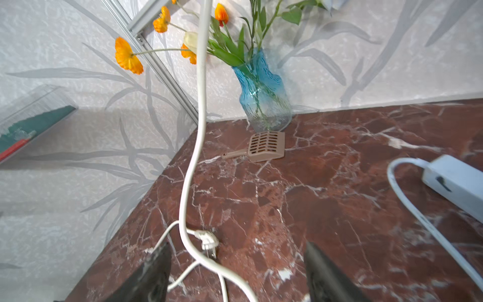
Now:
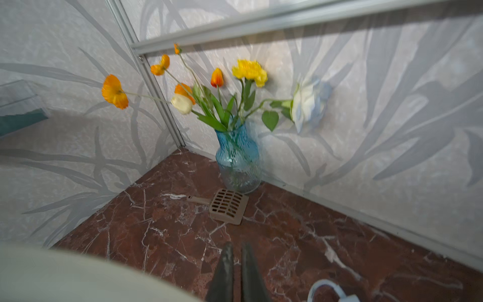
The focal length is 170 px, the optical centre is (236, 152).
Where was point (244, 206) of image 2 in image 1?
[282, 141]
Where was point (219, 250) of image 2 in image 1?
[271, 182]
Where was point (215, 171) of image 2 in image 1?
[241, 126]
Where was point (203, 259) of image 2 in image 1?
[257, 195]
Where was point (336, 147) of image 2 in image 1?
[372, 28]
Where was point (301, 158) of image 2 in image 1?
[331, 67]
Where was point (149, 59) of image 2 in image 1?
[148, 37]
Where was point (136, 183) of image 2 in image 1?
[169, 165]
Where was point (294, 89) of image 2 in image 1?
out of view
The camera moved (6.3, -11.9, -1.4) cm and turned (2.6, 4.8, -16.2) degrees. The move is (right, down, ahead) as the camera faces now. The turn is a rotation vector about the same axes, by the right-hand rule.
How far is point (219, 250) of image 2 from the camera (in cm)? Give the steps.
Same point in image 1: (271, 182)
Lens distortion: small, but non-square pixels can throw off triangulation
Estimated depth: about 40.3 cm
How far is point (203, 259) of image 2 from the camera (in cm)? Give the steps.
Same point in image 1: (257, 195)
Lens distortion: small, but non-square pixels can throw off triangulation
Estimated depth: about 39.6 cm
